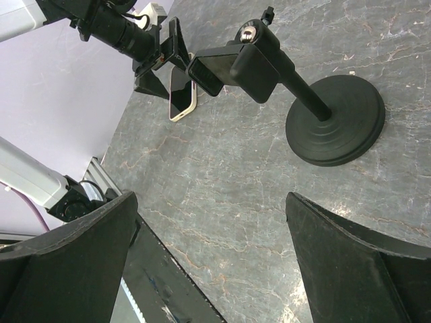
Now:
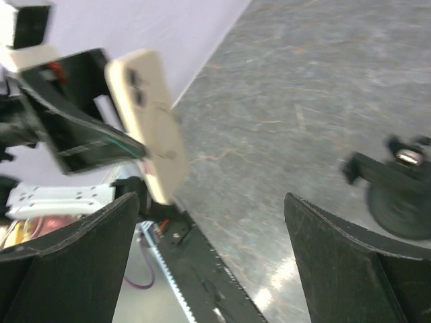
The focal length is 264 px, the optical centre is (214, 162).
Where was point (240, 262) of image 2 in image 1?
[184, 247]
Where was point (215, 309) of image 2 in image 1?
[165, 307]
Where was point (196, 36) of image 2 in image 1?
hidden
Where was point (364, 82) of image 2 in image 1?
[273, 26]
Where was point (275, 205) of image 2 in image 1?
[209, 176]
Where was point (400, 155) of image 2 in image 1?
[241, 34]
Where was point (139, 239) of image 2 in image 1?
hidden
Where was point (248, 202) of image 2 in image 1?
[186, 181]
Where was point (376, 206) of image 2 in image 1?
[296, 140]
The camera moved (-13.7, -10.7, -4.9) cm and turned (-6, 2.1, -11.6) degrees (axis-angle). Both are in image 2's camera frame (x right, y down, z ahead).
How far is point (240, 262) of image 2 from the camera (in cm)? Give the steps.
Same point in image 1: (184, 247)
Lens distortion: small
Without the rotation = (184, 247) rotated by (6, -2.1, 11.6) degrees = (162, 209)
Disparity in x = 162 − 240 = -78 px
Pixels from centre = 162 − 214 = -52 px
Depth = (focal length × move right − pixels from centre × move ahead) / disparity = (264 × (-13.7) − (-52) × (-4.9)) / (-78) = (-3616.8 − 254.8) / (-78) = -3871.6 / (-78) = 49.6 cm
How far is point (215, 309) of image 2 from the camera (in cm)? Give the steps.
Same point in image 1: (165, 307)
Lens distortion: small
Without the rotation = (165, 307) rotated by (6, -2.1, 11.6) degrees = (133, 261)
Disparity in x = 133 − 215 = -82 px
Pixels from centre = 133 − 214 = -81 px
Depth = (focal length × move right − pixels from centre × move ahead) / disparity = (264 × (-13.7) − (-81) × (-4.9)) / (-82) = (-3616.8 − 396.9) / (-82) = -4013.7 / (-82) = 48.9 cm
